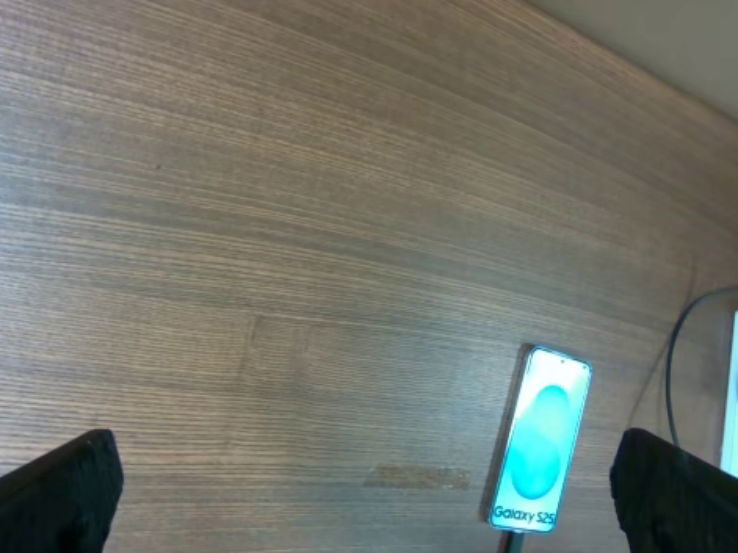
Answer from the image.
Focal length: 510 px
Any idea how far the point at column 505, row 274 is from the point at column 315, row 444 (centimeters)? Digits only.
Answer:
19.5
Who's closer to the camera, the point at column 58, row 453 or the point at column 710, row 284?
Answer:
point at column 58, row 453
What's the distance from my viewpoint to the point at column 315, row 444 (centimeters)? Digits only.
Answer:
33.9
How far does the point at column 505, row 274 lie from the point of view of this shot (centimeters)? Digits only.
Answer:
40.5
